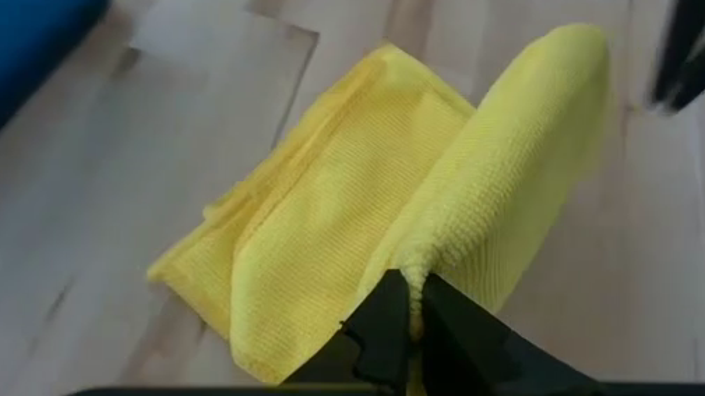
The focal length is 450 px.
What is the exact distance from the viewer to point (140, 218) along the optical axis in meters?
0.19

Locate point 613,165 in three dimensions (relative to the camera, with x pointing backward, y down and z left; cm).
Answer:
(-23.2, -1.7, -13.7)

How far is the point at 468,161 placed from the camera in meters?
0.13

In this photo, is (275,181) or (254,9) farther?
(254,9)

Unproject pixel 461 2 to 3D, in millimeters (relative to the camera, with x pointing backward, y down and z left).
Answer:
(-271, -117, -65)

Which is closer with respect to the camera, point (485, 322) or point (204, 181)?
point (485, 322)

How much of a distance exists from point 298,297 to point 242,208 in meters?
0.04

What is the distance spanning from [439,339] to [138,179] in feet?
0.54

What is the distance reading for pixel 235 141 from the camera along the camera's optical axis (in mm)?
212

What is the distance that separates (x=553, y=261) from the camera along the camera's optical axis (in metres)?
0.20

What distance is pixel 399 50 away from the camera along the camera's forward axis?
23.3 cm

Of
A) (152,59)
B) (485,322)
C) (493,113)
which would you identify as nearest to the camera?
(485,322)

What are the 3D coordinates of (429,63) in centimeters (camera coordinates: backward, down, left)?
(-24.6, -7.3, -4.2)

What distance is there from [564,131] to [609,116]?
0.13 m

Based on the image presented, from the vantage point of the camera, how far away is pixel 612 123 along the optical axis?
24.5cm

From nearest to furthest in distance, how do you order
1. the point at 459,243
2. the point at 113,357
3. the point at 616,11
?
the point at 459,243 → the point at 113,357 → the point at 616,11

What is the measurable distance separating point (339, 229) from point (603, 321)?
0.409 ft

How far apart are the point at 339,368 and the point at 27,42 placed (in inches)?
8.51

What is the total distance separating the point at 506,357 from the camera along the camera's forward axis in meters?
0.06

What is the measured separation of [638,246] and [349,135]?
15.0 cm

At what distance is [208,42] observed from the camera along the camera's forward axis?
0.771ft

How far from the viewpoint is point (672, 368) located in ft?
0.62

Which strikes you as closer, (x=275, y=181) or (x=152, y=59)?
(x=275, y=181)
